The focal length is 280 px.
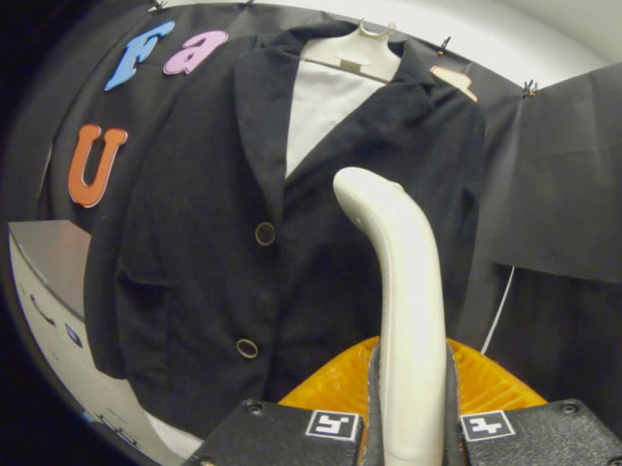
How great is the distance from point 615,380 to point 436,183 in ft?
2.056

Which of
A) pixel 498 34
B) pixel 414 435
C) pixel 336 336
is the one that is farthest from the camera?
pixel 498 34

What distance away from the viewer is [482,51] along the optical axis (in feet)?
2.300

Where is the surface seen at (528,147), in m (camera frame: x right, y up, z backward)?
(0.640, 0.313, -0.635)

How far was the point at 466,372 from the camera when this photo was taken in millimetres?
81

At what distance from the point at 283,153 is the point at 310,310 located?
169mm

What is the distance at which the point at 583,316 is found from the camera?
0.379m

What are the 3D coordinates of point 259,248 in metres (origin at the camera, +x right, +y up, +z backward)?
(-0.048, -0.016, -0.255)

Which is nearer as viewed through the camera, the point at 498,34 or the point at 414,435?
the point at 414,435

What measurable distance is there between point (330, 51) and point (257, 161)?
0.205 m

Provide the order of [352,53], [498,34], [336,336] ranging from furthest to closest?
[498,34], [352,53], [336,336]

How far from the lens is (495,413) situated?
1.94 inches

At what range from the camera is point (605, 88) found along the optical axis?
31.3 cm

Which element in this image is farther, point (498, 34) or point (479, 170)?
point (498, 34)

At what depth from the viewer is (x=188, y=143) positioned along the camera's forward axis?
264 millimetres

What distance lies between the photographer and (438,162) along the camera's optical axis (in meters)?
0.268

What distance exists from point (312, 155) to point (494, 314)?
2.691 ft

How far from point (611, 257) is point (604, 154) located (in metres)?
0.293

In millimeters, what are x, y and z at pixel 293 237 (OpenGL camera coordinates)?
(-17, -5, -258)

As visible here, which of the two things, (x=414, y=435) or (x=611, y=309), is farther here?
(x=611, y=309)

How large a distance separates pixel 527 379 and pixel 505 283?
14.59 inches

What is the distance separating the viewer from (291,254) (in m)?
0.257

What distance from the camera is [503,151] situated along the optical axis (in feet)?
2.334
